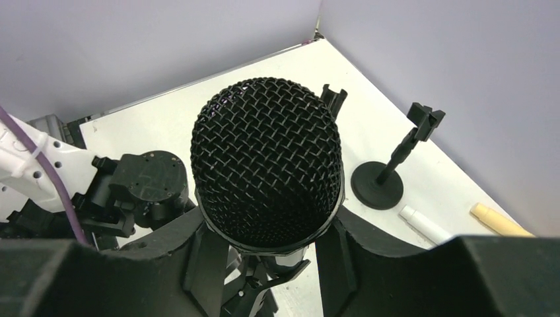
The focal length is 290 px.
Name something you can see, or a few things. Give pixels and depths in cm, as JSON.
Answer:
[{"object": "white tube", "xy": [422, 223], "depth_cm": 54.7}]

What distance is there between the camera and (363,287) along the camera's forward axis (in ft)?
0.210

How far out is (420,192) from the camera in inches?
24.14

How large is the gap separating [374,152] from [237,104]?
619 millimetres

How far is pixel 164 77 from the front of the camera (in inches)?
29.04

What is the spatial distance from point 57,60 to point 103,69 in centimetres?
8.5

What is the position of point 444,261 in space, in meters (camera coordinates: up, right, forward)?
(-0.014, 0.023, 0.039)

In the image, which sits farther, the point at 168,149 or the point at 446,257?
the point at 168,149

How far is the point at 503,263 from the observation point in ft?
0.106

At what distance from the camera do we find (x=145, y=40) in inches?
25.10

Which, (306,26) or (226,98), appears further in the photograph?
(306,26)

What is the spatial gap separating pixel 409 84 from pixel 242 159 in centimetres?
71.5

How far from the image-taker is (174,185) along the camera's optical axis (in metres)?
0.279

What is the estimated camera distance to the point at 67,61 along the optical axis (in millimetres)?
581

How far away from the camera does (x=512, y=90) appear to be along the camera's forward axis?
1.668 ft

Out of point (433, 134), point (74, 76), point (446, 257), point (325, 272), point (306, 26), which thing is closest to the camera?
point (446, 257)

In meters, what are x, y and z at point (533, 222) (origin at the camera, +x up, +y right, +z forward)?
(-0.130, 0.515, 0.570)

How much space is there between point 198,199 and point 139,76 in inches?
28.01
